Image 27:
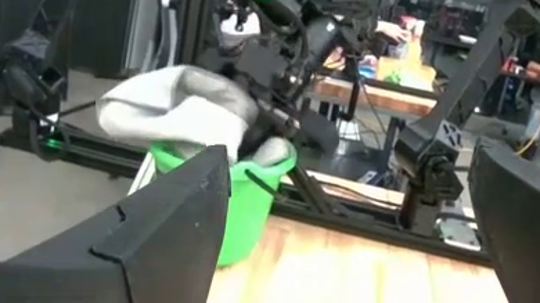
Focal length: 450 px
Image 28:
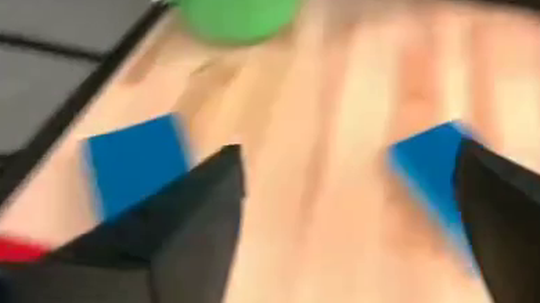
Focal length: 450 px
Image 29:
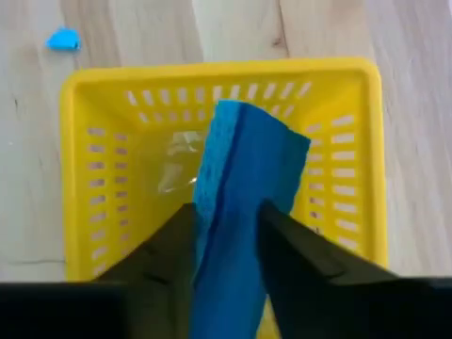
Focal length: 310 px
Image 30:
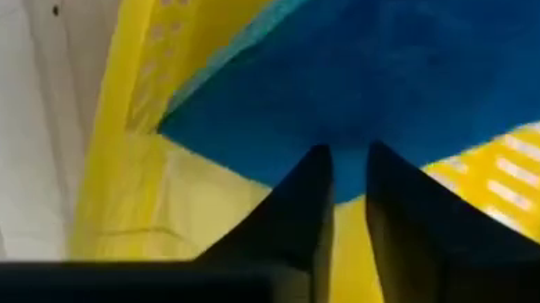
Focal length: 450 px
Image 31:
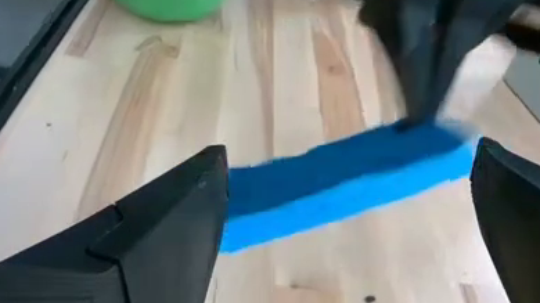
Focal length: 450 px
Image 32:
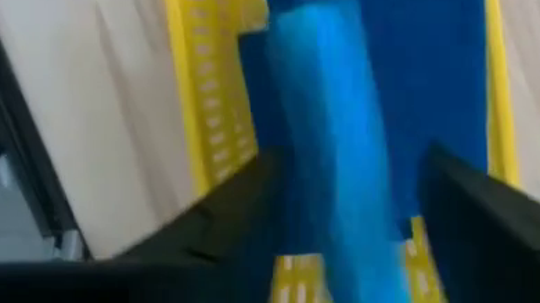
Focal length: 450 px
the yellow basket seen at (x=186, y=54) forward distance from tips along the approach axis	6.1 centimetres
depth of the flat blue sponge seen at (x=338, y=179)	9.8 centimetres
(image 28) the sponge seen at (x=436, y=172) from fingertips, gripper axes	right by 7.3 centimetres, then down by 10.6 centimetres, then forward by 17.7 centimetres
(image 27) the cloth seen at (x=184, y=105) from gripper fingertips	38.2 centimetres
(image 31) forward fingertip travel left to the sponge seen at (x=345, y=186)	6.1 centimetres
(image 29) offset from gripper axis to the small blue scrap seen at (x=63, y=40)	left by 8.7 centimetres, then up by 6.2 centimetres
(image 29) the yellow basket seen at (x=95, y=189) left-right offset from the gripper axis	left by 5.6 centimetres
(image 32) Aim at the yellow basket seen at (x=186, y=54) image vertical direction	up
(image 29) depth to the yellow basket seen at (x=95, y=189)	12.9 centimetres
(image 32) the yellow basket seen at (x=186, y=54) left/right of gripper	left
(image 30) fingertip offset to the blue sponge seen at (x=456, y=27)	right by 1.6 centimetres, then up by 3.7 centimetres, then back by 1.1 centimetres
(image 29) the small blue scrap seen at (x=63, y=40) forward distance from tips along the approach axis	8.6 centimetres
